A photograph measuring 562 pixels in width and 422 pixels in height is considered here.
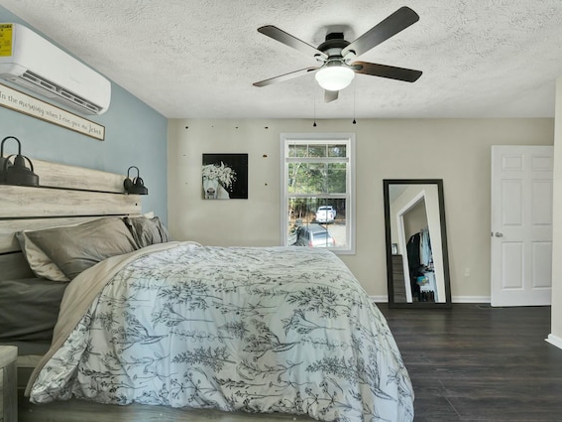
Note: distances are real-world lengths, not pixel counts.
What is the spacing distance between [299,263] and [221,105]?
2332 millimetres

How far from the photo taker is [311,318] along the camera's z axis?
5.17ft

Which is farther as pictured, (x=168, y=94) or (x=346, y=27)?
(x=168, y=94)

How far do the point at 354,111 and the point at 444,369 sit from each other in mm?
2867

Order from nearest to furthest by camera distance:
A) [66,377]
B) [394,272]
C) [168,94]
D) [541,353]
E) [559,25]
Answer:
[66,377]
[559,25]
[541,353]
[168,94]
[394,272]

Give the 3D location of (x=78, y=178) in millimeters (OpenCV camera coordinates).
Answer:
(-1560, -253, 2500)

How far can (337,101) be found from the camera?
3471mm

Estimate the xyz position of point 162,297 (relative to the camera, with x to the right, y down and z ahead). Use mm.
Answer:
(-635, 463, 1712)

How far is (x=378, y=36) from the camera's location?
1674 mm

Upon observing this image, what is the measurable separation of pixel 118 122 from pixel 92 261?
171 cm

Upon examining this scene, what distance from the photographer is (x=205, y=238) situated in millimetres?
4248

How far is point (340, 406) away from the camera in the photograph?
4.86 feet

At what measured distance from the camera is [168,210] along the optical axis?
4.27 m

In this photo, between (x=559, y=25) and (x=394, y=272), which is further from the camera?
(x=394, y=272)

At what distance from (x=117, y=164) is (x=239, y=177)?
150cm

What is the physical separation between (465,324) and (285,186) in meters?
2.63

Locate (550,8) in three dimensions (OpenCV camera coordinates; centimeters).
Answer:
(162, -122, 180)

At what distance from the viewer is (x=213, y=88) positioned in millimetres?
3171

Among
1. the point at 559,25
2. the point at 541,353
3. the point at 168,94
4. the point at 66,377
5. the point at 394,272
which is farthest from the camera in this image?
the point at 394,272

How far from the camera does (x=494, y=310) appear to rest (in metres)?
3.69

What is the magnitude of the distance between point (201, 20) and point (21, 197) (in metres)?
1.56

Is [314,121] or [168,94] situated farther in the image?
[314,121]

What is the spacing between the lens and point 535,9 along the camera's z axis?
1817 mm
